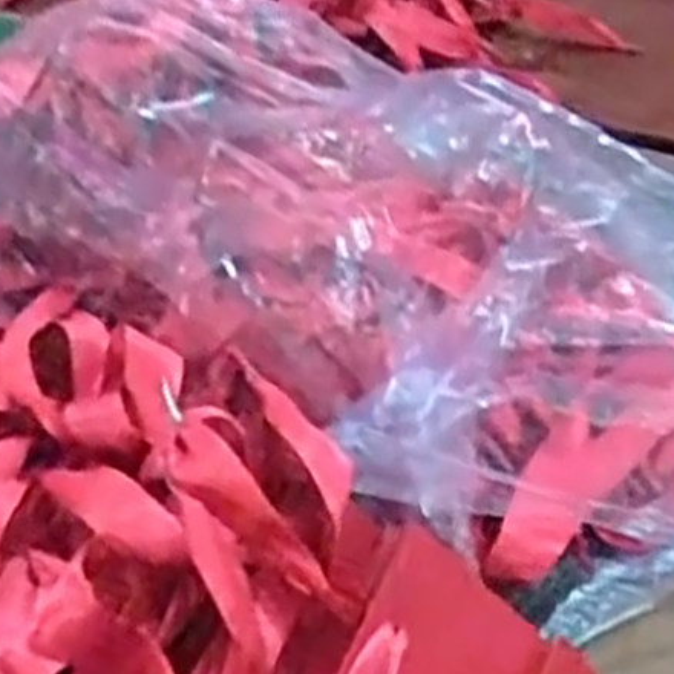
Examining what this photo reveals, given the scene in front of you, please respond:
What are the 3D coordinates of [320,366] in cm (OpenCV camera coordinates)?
(-0.6, 1.2, 48.6)

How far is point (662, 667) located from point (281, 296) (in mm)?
223

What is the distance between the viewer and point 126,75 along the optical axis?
1.866 ft

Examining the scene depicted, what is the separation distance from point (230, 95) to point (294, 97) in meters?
0.029

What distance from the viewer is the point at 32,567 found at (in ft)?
1.266

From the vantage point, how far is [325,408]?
18.96 inches

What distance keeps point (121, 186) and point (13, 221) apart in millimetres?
48

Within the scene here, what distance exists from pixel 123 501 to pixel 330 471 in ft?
0.233

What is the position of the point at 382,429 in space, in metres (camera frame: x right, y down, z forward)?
(0.016, 0.033, 0.431)

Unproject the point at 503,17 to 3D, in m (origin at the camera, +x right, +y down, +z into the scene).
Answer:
(0.107, -0.202, 0.789)

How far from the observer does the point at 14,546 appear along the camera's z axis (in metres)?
0.389

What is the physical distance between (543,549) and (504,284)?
0.107 meters

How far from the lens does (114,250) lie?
525 millimetres

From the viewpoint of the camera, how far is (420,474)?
440 mm

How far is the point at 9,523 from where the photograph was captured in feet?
1.276

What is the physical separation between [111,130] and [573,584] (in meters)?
0.285

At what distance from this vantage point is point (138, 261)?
52.1cm

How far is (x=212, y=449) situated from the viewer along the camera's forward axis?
0.387 metres
